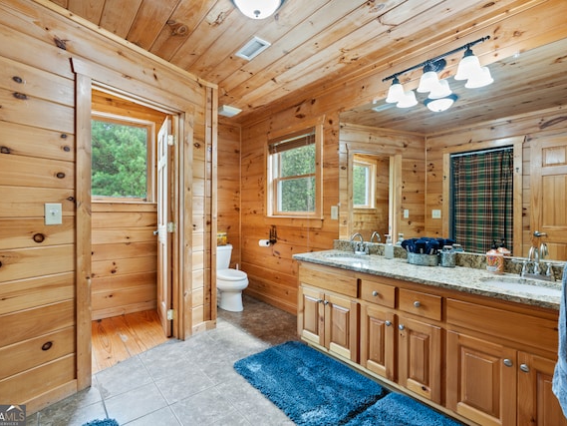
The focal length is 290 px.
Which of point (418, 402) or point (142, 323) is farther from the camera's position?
point (142, 323)

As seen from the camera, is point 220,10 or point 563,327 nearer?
point 563,327

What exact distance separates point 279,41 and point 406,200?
1574mm

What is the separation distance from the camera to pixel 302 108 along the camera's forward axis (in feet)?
10.3

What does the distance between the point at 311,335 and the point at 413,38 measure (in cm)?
238

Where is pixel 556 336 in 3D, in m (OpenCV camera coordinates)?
(1.18, 0.54, 1.25)

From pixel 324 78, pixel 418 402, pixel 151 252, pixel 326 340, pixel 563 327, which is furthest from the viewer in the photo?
pixel 151 252

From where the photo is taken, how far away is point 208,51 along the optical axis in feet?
7.49

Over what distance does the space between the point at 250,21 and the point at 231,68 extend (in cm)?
68

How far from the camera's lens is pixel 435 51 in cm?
207

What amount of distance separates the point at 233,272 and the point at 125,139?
1.97m

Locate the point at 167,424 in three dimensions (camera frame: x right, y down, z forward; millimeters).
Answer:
(-636, 1162, 1571)

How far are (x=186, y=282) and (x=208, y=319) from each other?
1.70 feet

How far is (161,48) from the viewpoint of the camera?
2.22 meters

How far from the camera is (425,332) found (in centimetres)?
166

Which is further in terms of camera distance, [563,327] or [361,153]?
[361,153]

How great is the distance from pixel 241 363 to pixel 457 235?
1.83 m

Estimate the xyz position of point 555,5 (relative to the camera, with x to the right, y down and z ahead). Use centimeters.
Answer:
(149, -114, 158)

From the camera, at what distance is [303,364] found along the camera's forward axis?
7.05 ft

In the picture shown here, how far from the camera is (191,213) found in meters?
2.62

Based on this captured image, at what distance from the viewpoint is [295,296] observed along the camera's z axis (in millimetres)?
3316

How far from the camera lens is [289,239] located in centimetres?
338

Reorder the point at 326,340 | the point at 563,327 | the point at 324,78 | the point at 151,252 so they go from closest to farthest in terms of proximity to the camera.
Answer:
the point at 563,327 < the point at 326,340 < the point at 324,78 < the point at 151,252
